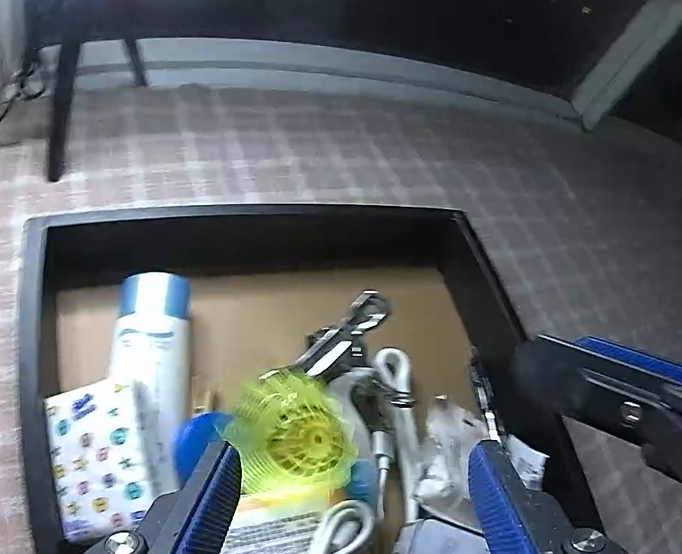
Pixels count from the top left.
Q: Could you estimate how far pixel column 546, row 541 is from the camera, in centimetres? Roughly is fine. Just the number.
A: 7
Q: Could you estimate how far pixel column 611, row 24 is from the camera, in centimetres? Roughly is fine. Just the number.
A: 60
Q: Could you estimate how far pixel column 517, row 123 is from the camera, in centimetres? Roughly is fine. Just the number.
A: 64
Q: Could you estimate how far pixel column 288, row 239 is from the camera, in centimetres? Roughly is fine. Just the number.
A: 32
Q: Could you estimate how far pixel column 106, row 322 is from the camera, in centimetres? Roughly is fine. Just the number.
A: 27
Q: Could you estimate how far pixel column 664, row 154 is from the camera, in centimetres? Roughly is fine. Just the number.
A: 94
